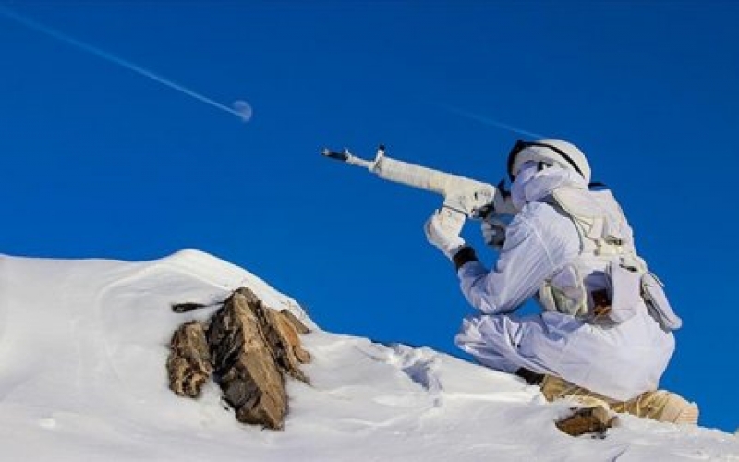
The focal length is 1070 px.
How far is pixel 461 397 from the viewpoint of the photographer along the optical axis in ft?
27.4

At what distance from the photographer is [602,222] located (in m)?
10.2

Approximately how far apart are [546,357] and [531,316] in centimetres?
52

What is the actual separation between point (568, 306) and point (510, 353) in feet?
2.31

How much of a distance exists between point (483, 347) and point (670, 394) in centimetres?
178

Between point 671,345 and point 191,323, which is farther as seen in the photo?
point 671,345

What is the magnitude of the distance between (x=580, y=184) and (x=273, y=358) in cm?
401

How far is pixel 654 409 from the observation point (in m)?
9.83

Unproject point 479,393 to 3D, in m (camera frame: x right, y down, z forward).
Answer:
(0.88, 1.29, 8.52)

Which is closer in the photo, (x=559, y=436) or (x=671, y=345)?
(x=559, y=436)

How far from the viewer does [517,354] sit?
32.5 feet

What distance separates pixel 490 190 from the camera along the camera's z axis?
1177 cm

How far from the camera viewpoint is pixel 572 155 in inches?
437

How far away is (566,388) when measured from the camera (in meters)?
9.82

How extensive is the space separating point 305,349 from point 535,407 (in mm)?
2153

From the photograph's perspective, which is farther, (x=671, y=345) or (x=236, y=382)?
(x=671, y=345)

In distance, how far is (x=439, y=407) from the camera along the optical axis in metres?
8.14

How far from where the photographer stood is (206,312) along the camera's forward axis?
8.73m

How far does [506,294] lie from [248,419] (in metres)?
3.56

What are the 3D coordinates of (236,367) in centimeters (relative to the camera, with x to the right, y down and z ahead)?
(-97, 100, 782)

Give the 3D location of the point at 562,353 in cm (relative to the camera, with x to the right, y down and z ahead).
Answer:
(175, 111, 966)
